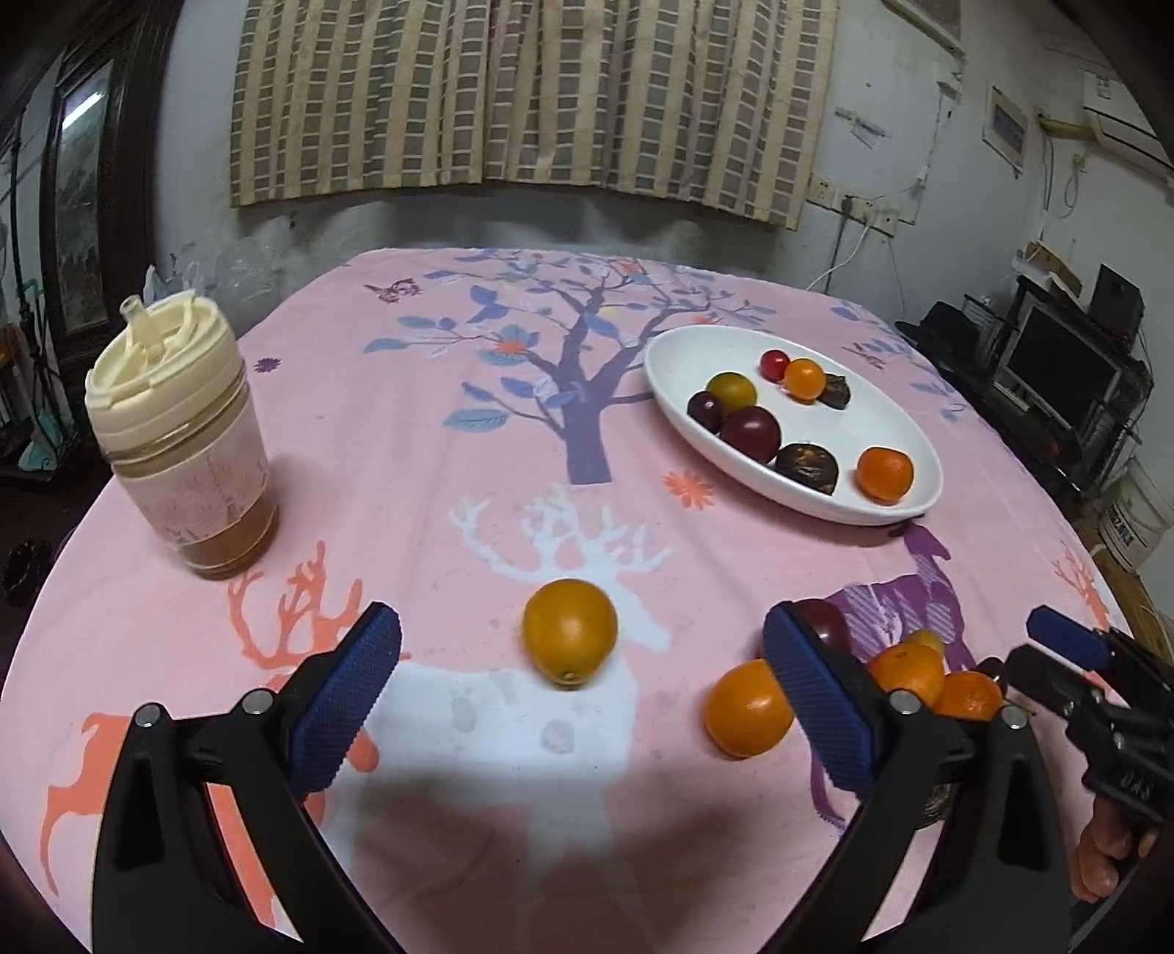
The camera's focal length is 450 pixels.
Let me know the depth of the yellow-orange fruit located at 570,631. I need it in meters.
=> 0.155 meters
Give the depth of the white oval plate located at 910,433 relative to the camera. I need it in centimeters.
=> 31.8 centimeters
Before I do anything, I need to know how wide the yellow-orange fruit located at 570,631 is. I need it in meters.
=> 0.036 meters
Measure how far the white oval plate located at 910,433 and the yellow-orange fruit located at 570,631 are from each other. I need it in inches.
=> 13.7 inches
